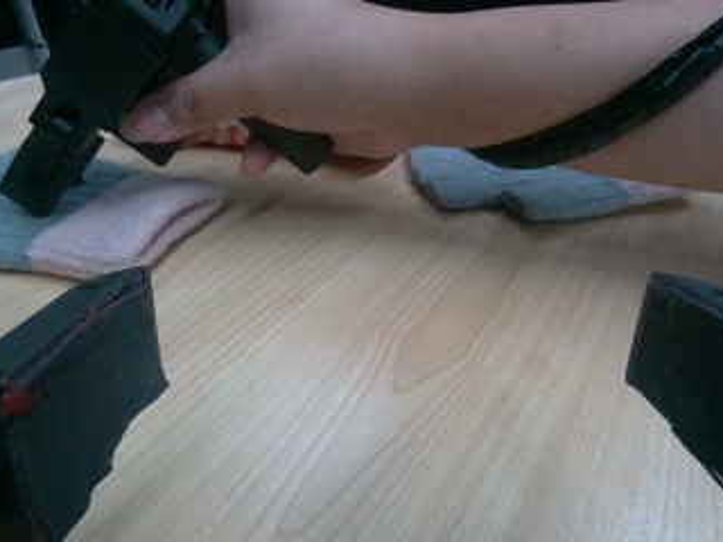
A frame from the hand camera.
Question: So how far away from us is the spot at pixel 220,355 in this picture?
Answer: Roughly 0.175 m from the viewpoint.

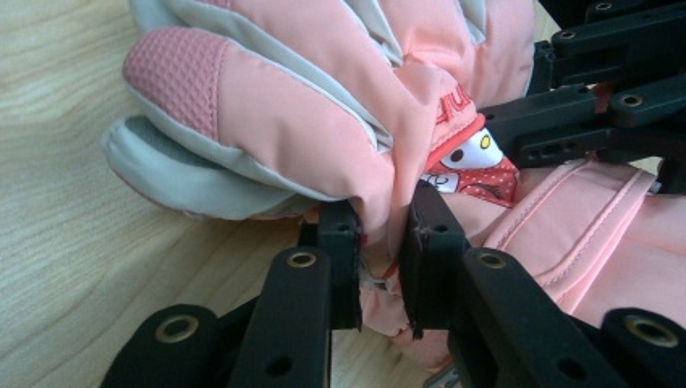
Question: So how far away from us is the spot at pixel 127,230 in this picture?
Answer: Roughly 0.107 m from the viewpoint.

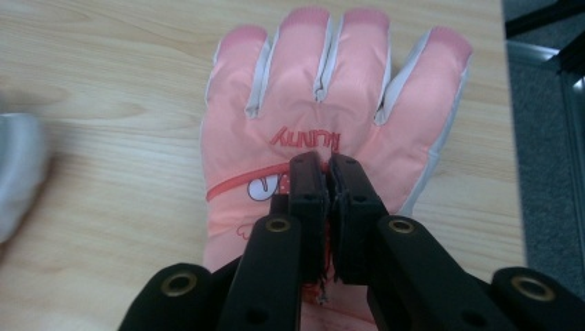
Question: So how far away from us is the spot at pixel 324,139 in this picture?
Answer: Roughly 0.123 m from the viewpoint.

